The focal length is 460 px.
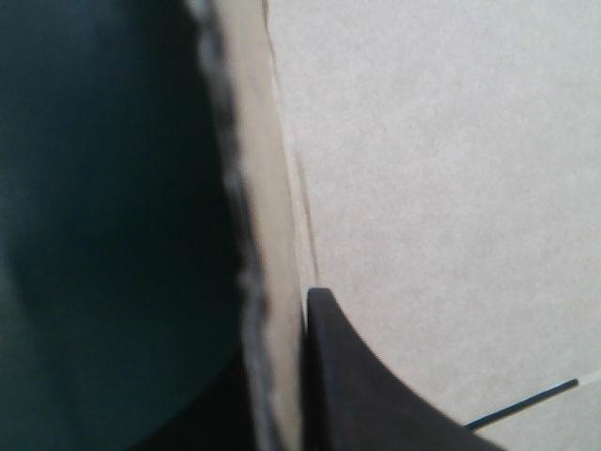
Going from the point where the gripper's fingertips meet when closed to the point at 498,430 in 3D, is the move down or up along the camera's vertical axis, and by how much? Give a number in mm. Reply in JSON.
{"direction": "down", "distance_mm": 67}

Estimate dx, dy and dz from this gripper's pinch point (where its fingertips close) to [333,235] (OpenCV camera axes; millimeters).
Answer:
(11, -21, 34)

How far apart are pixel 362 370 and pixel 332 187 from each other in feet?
0.27

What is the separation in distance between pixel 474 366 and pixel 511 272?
0.136ft

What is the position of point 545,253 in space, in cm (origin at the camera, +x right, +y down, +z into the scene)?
(9.8, 2.0, 18.6)

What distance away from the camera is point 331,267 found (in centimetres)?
15.7

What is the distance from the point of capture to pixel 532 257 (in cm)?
18.4

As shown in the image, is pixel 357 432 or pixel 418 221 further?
pixel 418 221

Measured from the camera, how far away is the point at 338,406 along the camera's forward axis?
0.07 m

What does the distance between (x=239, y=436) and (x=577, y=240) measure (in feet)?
0.58

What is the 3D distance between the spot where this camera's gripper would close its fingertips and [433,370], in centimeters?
8.8

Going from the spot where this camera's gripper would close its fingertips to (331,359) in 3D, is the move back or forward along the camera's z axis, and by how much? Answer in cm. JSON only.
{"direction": "back", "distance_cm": 3.7}

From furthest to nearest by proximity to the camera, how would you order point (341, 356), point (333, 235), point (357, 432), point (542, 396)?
point (542, 396), point (333, 235), point (341, 356), point (357, 432)

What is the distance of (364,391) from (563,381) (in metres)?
0.18

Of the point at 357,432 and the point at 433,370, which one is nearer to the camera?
the point at 357,432

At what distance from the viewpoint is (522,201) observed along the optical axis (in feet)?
0.57

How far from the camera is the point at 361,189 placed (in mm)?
155

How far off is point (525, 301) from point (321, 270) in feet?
0.30

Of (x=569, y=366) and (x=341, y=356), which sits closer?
(x=341, y=356)

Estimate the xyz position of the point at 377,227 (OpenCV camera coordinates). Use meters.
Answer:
(0.028, 0.009, 0.159)

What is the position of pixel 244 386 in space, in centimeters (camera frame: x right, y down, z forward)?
(-0.8, 3.0, 7.5)

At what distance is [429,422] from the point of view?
2.49 inches

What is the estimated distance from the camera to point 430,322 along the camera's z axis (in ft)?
0.58

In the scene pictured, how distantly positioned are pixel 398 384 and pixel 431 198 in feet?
0.32

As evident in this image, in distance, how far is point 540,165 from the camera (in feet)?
0.57

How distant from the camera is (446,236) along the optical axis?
0.17m

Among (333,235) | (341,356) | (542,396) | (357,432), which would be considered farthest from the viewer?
(542,396)
